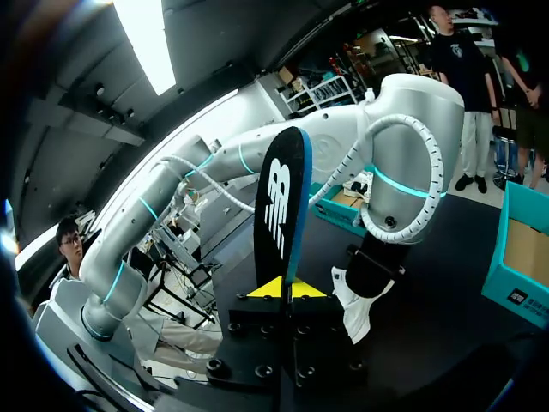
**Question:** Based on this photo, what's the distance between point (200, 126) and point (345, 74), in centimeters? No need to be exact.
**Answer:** 346

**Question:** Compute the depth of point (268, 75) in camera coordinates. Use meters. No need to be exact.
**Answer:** 4.00

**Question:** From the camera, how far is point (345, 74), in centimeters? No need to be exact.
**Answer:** 240

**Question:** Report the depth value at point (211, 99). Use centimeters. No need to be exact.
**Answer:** 364

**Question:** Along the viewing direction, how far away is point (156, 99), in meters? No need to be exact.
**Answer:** 2.65

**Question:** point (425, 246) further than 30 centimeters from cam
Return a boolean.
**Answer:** true

